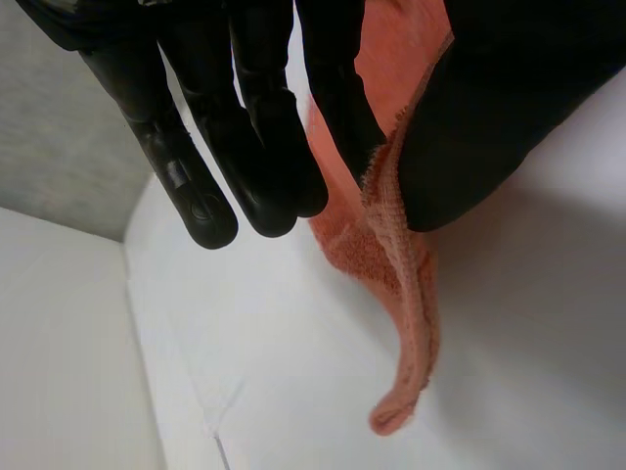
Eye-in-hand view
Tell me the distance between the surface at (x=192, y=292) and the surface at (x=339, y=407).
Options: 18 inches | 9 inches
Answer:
9 inches
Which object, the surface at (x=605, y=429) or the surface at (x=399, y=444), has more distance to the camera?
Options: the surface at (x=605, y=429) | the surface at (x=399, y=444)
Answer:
the surface at (x=399, y=444)
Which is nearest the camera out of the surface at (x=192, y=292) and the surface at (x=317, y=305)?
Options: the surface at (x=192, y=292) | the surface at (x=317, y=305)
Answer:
the surface at (x=317, y=305)
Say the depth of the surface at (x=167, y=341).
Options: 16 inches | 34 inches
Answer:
16 inches
